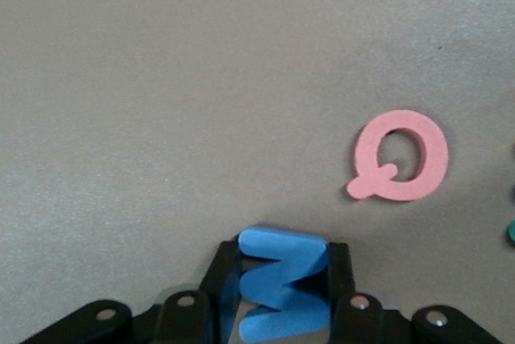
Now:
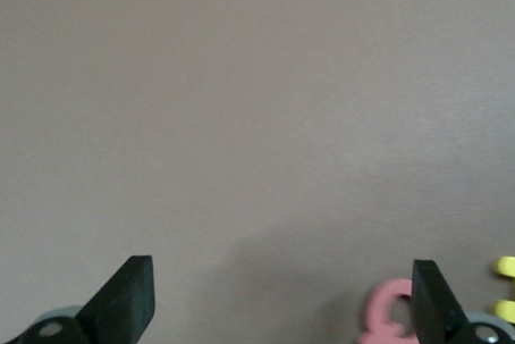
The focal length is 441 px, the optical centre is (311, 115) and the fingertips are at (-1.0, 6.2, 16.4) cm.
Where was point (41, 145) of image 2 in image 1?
out of view
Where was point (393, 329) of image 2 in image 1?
[387, 171]
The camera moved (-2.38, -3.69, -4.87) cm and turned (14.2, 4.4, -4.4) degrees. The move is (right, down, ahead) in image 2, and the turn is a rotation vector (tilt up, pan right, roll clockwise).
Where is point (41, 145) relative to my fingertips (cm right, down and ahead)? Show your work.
Same point in image 1: out of view, so can't triangulate
Depth by eye ≈ 21.4 cm
Right of the camera = (x − centre x) × depth / focal length = (41 − 311) × 21.4 / 441 = -13.1 cm
Down from the camera = (y − centre y) × depth / focal length = (145 − 115) × 21.4 / 441 = 1.5 cm
Offset = (right, down, depth) − fingertips = (-13.1, 1.5, 21.4) − (-1.0, 6.2, 16.4) = (-12.1, -4.7, 5.0) cm
Is that point where the fingertips would close? no
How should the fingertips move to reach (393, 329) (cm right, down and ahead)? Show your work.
Same point in image 1: (387, 171)
Lens distortion: small
With the camera's turn undone = (387, 171) rotated by (-14.2, -4.4, 4.4) degrees = (347, 292)
Shift in x = 347 − 393 = -46 px
Pixels from centre = 347 − 311 = 36 px
Depth = (focal length × move right − pixels from centre × move ahead) / shift = (441 × (-2.38) − 36 × (-4.87)) / (-46) = (-1049.58 − (-175.32)) / (-46) = -874.26 / (-46) = 19.0 cm
Right of the camera = (x − centre x) × depth / focal length = (393 − 311) × 19.0 / 441 = 3.5 cm
Down from the camera = (y − centre y) × depth / focal length = (329 − 115) × 19.0 / 441 = 9.2 cm
Offset = (right, down, depth) − fingertips = (3.5, 9.2, 19.0) − (-1.0, 6.2, 16.4) = (4.5, 3.0, 2.6) cm
Is that point where the fingertips would close? no
